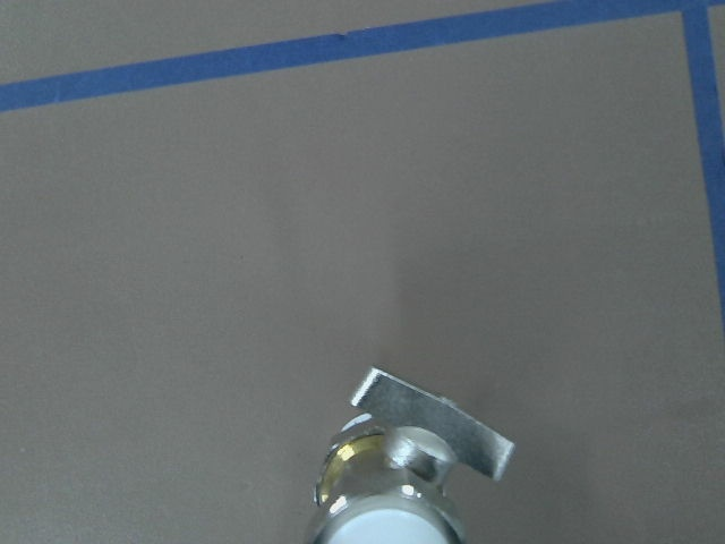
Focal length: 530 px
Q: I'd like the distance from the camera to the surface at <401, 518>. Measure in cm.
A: 13.6 centimeters.
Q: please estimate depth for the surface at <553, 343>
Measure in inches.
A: 8.3 inches.
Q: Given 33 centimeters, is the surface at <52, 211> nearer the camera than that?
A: Yep.
